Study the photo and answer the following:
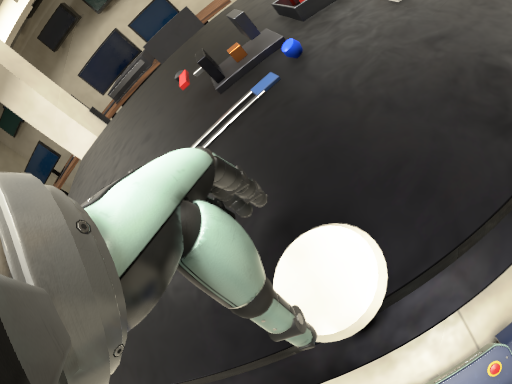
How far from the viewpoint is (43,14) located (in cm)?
284.4

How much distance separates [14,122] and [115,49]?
360.2 centimetres

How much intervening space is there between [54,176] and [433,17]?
721.2cm

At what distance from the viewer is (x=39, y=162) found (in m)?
3.144

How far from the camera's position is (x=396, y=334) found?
18.7 centimetres

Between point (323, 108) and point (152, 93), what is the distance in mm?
884

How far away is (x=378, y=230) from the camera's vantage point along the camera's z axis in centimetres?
20.1

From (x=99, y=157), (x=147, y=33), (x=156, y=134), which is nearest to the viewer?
(x=156, y=134)

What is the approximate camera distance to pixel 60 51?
3470 millimetres

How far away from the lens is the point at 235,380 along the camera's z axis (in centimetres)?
25.1

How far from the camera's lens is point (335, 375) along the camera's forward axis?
198 millimetres

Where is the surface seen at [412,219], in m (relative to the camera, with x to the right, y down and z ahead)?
(0.128, 0.022, 0.187)

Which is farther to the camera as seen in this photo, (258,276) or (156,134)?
(156,134)

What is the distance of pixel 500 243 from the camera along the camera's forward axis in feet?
0.530

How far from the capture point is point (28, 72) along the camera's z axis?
140.7cm

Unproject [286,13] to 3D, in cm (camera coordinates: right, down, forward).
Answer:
(7.5, -44.0, 53.8)

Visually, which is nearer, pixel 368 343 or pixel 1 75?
pixel 368 343

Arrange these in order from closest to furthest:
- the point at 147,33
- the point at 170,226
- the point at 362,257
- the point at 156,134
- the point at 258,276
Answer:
the point at 170,226, the point at 258,276, the point at 362,257, the point at 156,134, the point at 147,33

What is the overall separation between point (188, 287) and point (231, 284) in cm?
23.5

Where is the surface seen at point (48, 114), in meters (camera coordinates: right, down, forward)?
(-1.681, -0.628, 1.585)

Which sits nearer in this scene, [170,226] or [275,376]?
[170,226]

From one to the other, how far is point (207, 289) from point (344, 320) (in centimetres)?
12.5

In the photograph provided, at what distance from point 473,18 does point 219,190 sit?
16.56 inches
